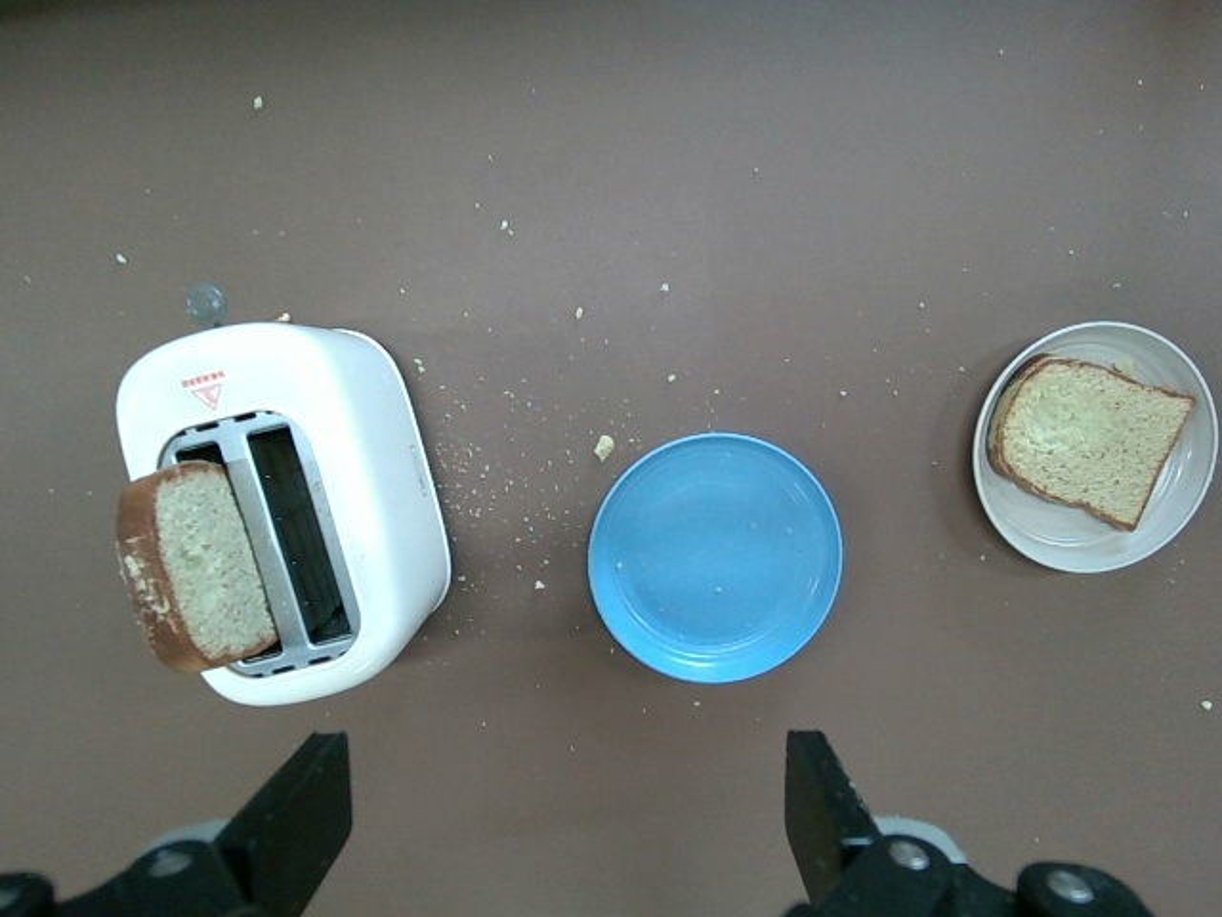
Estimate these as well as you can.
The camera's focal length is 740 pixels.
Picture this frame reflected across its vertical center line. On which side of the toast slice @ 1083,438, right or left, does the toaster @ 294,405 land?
right
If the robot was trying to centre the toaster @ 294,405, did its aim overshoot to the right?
yes
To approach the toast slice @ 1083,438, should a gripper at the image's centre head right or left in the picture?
right
